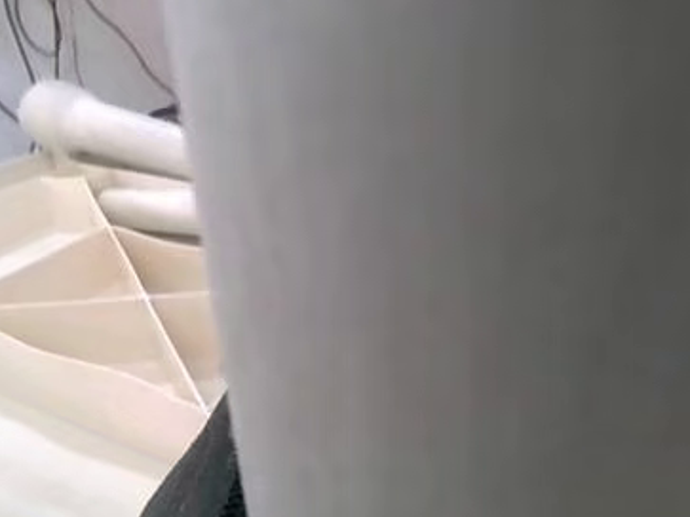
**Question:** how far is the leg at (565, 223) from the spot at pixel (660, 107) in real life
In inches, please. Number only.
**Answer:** 0.3

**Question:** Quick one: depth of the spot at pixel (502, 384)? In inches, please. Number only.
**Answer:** 1.9

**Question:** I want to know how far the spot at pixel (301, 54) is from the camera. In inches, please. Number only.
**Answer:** 1.8

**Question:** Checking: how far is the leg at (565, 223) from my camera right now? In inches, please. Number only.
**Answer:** 1.7

